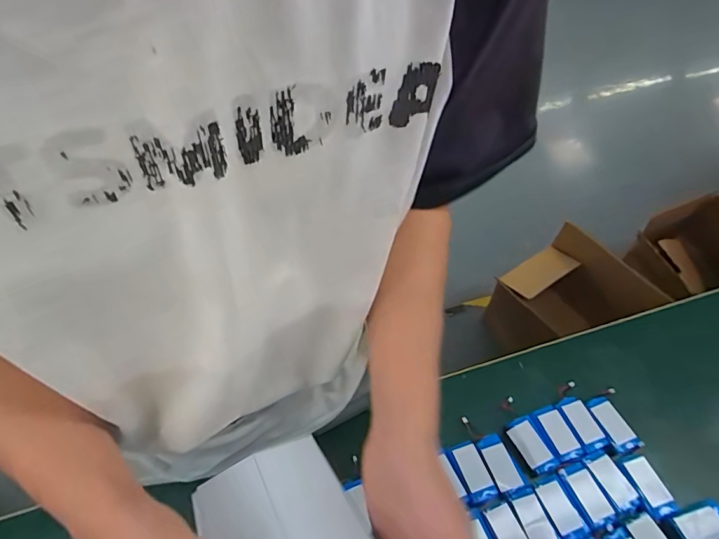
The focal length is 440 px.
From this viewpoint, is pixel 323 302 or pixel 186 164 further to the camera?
pixel 323 302

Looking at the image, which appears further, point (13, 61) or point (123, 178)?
point (123, 178)

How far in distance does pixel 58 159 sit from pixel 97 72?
41mm

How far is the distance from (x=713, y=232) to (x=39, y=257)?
153.8 centimetres

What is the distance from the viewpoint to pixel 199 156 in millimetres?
186

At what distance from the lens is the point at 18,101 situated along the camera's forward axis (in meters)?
0.152

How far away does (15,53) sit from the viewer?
0.466 ft

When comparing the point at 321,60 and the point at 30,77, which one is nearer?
the point at 30,77

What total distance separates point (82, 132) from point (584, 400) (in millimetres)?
644

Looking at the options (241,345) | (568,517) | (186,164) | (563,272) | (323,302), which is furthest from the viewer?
(563,272)

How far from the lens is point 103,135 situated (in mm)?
173

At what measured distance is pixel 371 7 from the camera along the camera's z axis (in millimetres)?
194

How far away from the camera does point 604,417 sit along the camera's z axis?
1.950ft

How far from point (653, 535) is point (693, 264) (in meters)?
1.017

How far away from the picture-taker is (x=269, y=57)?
0.601 ft

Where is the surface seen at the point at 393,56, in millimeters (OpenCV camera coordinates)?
(17, -108, 219)

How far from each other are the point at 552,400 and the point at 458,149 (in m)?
0.423

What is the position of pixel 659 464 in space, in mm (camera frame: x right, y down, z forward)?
(364, 237, 565)

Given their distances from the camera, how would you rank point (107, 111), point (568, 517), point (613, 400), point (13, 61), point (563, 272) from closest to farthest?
point (13, 61) → point (107, 111) → point (568, 517) → point (613, 400) → point (563, 272)

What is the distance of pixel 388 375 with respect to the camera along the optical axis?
0.339 meters

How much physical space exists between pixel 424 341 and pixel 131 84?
26.0 centimetres

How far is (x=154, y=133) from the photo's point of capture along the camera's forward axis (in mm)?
178

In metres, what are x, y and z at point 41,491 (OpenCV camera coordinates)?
(-0.195, 0.135, 0.264)
